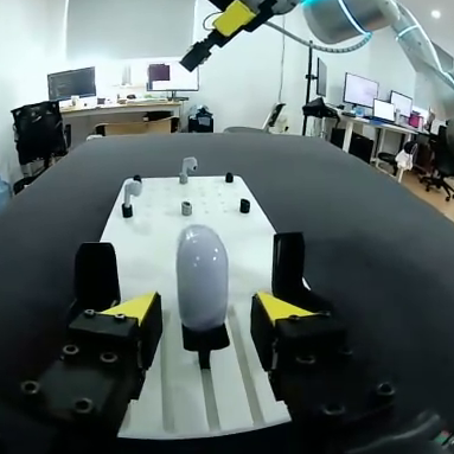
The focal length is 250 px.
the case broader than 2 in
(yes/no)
No.
